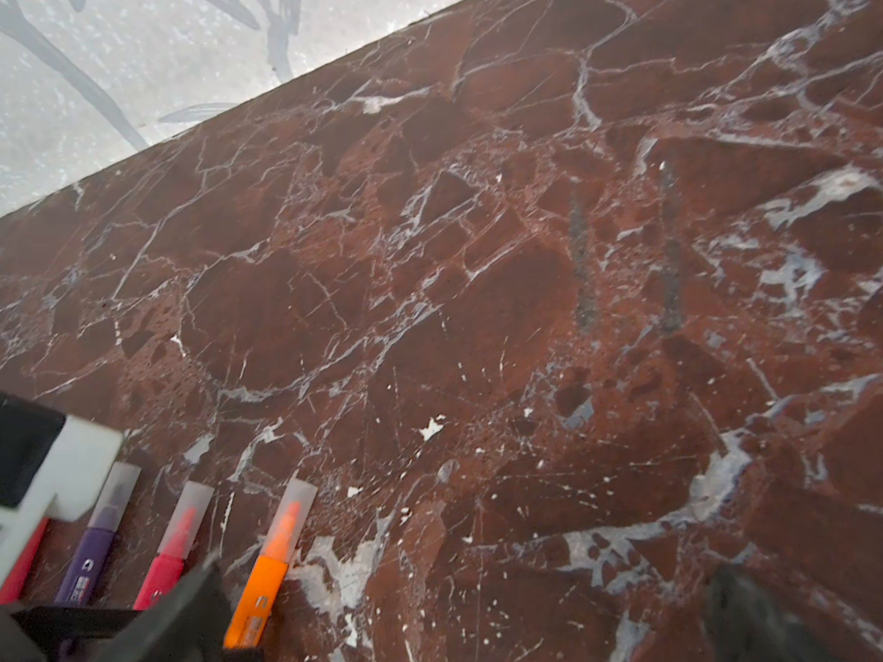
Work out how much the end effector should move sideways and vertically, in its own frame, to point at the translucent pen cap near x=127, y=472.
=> The gripper should go 209 mm left and 137 mm down.
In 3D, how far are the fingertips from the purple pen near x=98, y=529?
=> 297 mm, roughly.
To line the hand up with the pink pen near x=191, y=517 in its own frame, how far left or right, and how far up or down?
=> To center the pink pen near x=191, y=517 on the tool axis, the gripper moves 150 mm left and 133 mm down.
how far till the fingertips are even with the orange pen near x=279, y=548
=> Close to 106 mm.
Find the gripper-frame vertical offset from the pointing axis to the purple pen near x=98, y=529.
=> In the gripper frame, the vertical correction needed to align with the purple pen near x=98, y=529 is 152 mm down.
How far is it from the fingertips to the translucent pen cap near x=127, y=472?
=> It's 301 mm.
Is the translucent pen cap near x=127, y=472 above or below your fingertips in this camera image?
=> In the camera image, the translucent pen cap near x=127, y=472 is above the fingertips.
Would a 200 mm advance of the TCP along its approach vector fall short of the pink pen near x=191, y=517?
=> No
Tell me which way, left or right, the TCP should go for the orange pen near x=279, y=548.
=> That's left.
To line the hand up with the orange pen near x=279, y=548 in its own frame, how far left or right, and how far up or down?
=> In the end effector's frame, pointing the fingers straight at the orange pen near x=279, y=548 calls for a shift of 92 mm left and 123 mm down.
